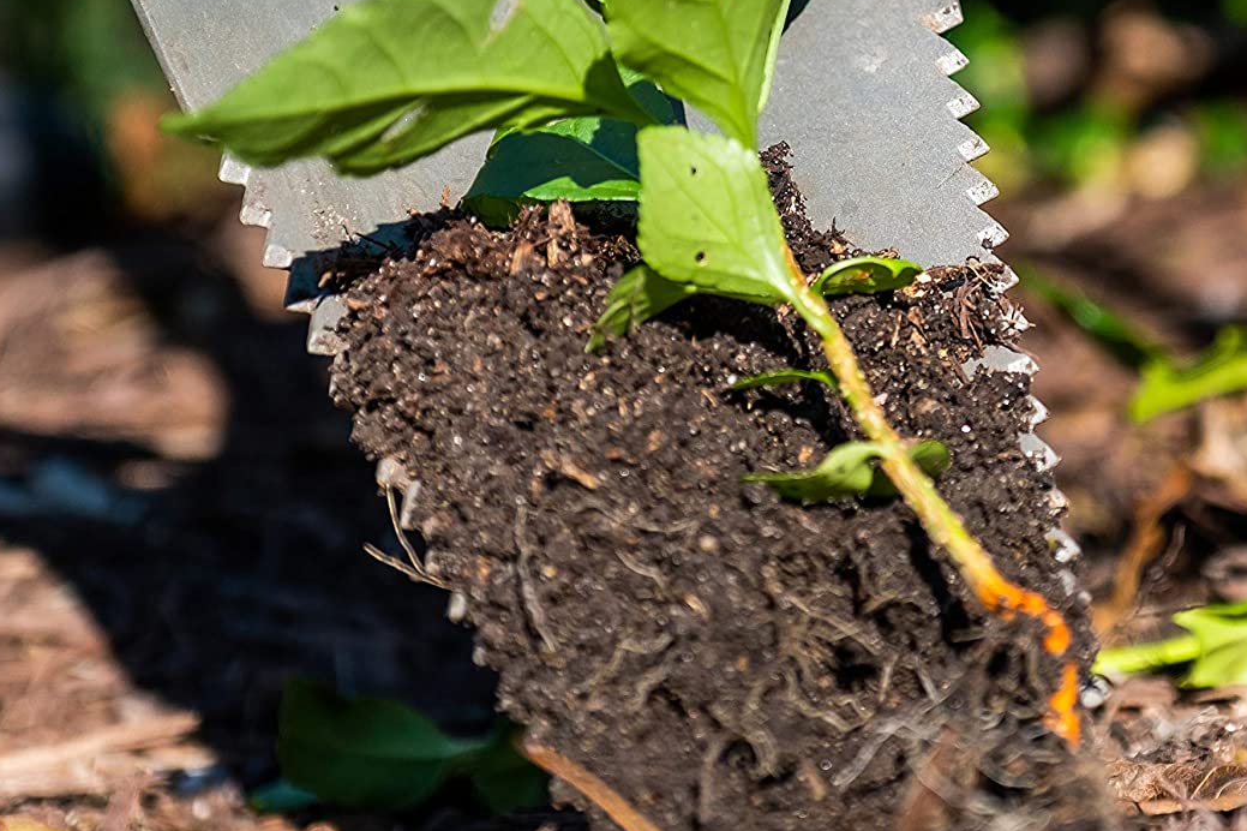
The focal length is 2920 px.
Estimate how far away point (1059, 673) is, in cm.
43.4
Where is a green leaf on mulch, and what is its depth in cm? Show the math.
Position in the image: (390, 753)
Opposite edges: (279, 731), (545, 783)
Apparent size = √((545 - 279)² + (783 - 731)²) = 271 px
True size ≈ 4.9 cm
Distance from the camera = focal length × true size / apparent size = 2920 × 4.9 / 271 = 52.8 cm
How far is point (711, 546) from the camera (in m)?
0.43
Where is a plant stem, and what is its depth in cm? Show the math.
Position in the image: (941, 513)
Opposite edges: (786, 253), (1078, 736)
Apparent size = √((1078 - 786)² + (736 - 253)²) = 564 px
True size ≈ 8.3 cm
Distance from the camera = focal length × true size / apparent size = 2920 × 8.3 / 564 = 43.0 cm
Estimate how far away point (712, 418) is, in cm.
44.6
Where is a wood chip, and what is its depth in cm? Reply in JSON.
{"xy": [1233, 775], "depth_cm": 47.5}
